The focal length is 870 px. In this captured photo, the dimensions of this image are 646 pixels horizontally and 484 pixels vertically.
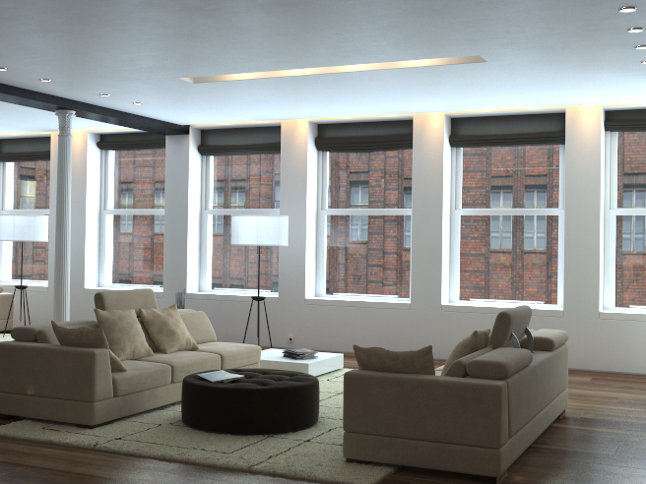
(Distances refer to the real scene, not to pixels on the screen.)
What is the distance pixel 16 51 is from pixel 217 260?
5404 mm

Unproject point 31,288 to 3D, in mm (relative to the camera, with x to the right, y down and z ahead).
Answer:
(-4469, 715, 13339)

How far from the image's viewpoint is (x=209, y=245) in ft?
40.7

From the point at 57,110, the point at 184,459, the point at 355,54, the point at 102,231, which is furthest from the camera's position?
the point at 102,231

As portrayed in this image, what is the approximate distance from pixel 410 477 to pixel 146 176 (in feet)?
28.3

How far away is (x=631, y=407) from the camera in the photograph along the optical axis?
25.3 feet

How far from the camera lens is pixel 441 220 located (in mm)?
10665

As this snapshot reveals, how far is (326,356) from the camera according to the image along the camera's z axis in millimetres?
9365

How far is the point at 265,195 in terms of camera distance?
12097 millimetres

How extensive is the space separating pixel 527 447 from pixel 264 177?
23.0 ft

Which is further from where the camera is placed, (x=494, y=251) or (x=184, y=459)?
(x=494, y=251)

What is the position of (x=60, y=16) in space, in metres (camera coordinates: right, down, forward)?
(-1.88, -1.62, 6.22)

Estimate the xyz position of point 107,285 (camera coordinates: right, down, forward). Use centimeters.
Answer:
(-324, 66, 1314)

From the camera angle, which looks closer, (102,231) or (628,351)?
(628,351)

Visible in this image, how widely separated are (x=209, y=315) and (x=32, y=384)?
550 cm

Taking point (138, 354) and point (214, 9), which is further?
point (138, 354)

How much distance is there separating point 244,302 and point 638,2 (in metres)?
7.27

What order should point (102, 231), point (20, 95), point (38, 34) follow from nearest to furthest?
point (38, 34)
point (20, 95)
point (102, 231)

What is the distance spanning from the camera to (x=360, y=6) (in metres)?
5.85

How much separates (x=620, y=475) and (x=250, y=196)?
7.65 meters

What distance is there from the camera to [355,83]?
8656mm

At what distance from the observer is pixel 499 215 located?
1071 centimetres

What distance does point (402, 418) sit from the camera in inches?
211
